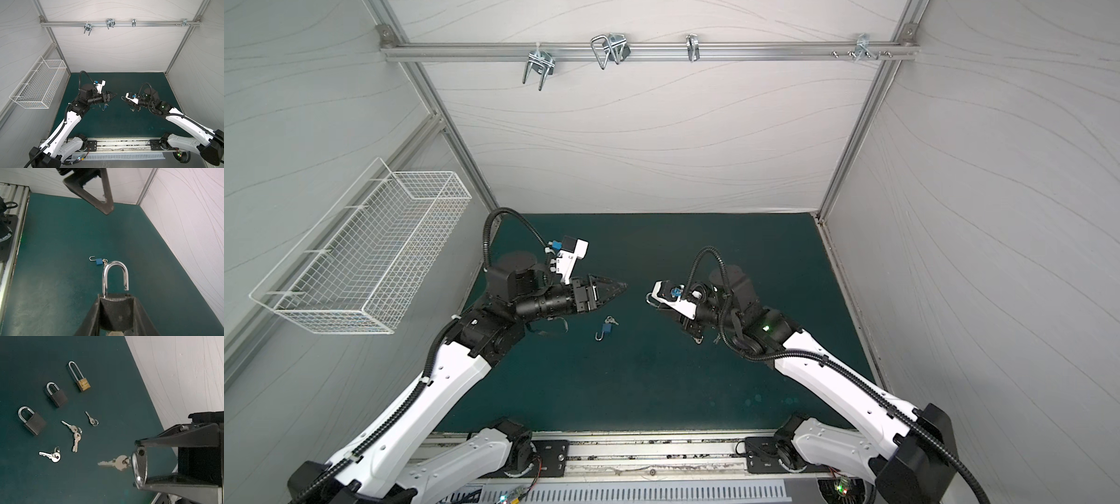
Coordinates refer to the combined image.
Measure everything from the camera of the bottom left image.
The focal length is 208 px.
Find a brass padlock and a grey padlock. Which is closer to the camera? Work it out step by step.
Brass padlock: at (81, 380), depth: about 51.0 cm
Grey padlock: at (31, 422), depth: about 36.8 cm
Depths: 36.8 < 51.0
Closer: grey padlock
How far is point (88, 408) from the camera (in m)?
0.50
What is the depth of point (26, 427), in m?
0.36
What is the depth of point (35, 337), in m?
0.45
